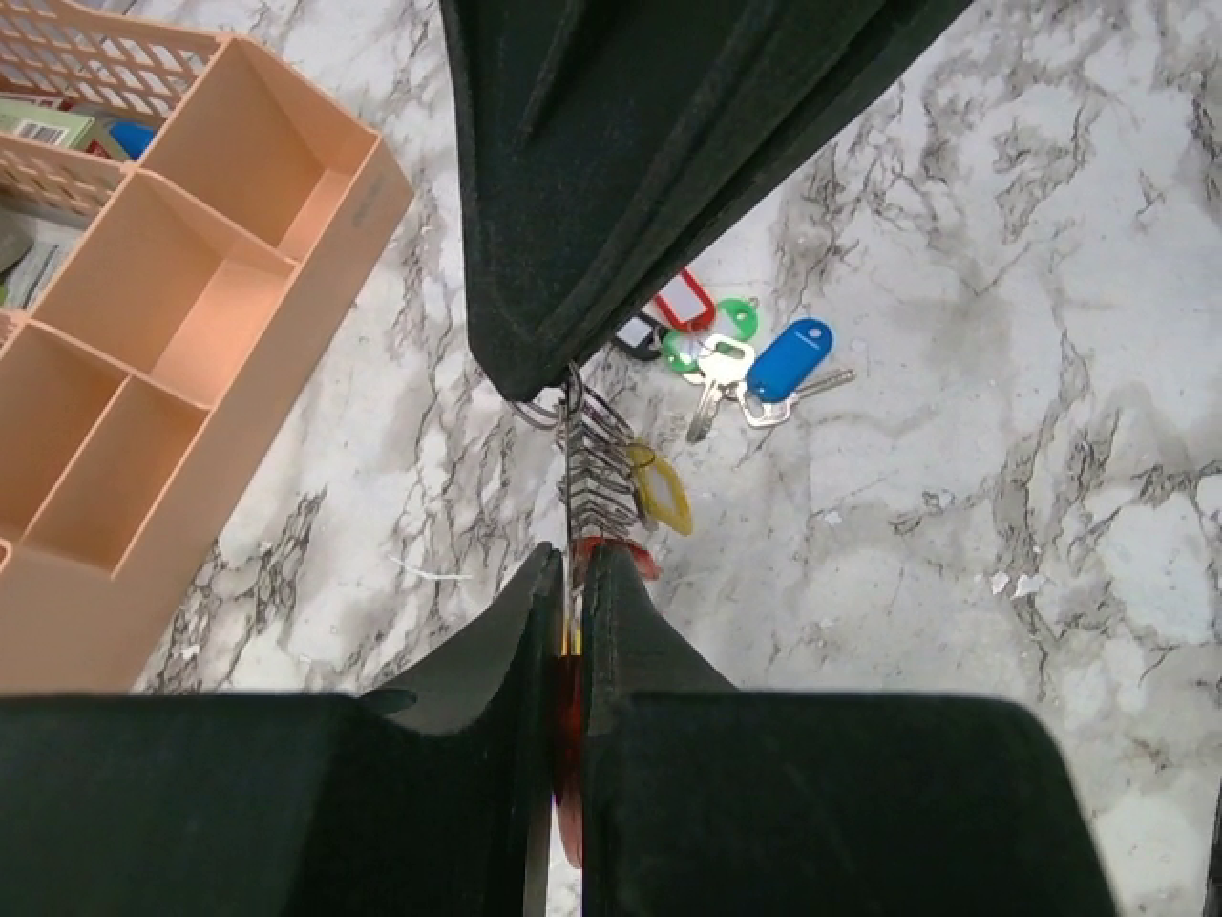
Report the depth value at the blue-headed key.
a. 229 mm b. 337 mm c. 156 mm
b.
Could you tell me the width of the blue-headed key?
22 mm
